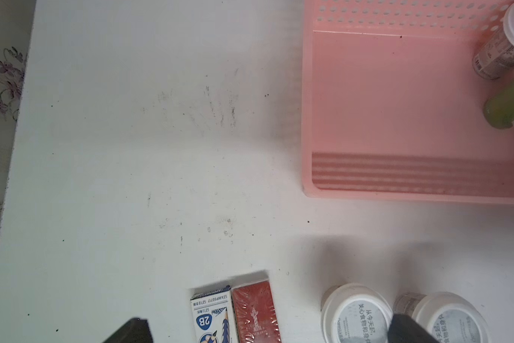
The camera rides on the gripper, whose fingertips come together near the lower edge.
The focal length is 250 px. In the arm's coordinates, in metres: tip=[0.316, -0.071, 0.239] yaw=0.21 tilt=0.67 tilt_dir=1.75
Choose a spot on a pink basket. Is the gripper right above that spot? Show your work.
Pink basket: at (399, 138)
Going straight down, the gripper lands at: (267, 266)
Error right in the picture: about 0.183 m
Error up in the picture: about 0.158 m
Picture right, in the arm's axes = (cos(yaw), sin(yaw)) = (cos(0.21), sin(0.21)) = (0.978, 0.208)
Picture up, in the arm's axes = (-sin(yaw), cos(yaw)) = (-0.208, 0.978)
Move = error right * picture right + error up * picture up = 0.183 * (0.978, 0.208) + 0.158 * (-0.208, 0.978) = (0.146, 0.193) m
Target = tip + move = (0.316, -0.071) + (0.146, 0.193) = (0.462, 0.122) m
Length of the move = sqrt(0.146^2 + 0.193^2) = 0.242 m
Lined up (within 0.02 m)? 0.242 >= 0.02, so no
